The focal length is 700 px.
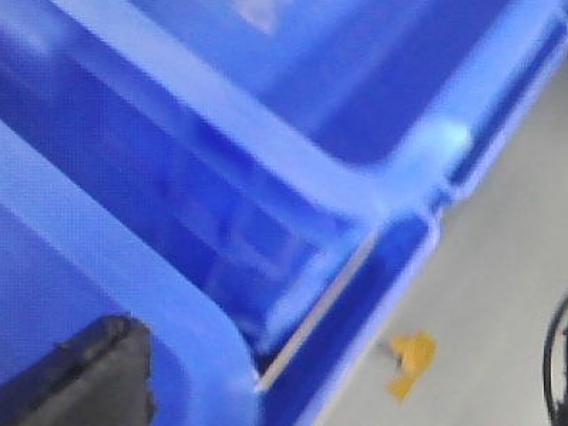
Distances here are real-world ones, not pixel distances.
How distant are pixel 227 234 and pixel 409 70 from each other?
231 mm

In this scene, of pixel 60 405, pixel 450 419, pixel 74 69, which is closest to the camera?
pixel 60 405

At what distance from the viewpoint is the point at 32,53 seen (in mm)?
217

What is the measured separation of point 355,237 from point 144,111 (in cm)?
7.8

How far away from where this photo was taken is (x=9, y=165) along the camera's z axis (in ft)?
0.576

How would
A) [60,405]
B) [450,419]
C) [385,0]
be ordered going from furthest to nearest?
[450,419]
[385,0]
[60,405]

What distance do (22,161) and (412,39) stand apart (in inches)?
12.86

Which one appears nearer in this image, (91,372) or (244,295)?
(91,372)

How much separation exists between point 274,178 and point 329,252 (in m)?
0.042

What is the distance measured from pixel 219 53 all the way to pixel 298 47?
0.049m

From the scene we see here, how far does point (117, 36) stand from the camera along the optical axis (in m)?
0.198

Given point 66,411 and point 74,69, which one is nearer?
point 66,411

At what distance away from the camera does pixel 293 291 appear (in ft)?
0.927

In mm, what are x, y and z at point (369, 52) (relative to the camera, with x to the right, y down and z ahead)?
(54, -102, 438)

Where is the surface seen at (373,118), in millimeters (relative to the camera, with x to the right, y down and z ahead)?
(54, -56, 414)

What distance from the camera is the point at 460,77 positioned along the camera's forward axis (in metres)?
0.224

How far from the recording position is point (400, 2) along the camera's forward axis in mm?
463

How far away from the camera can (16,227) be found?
0.584 feet

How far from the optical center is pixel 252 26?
42.4 cm

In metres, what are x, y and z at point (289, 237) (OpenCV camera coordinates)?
(0.002, 0.008, 0.235)

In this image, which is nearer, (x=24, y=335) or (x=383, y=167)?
(x=383, y=167)

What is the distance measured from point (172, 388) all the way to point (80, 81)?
11.5cm

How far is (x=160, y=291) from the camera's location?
6.70 inches
